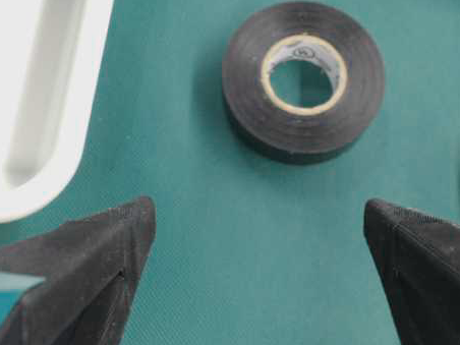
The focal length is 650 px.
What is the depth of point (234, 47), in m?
0.277
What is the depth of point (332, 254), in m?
0.274
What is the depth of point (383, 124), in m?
0.291
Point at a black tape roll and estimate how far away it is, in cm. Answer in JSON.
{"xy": [302, 31], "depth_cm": 28.1}
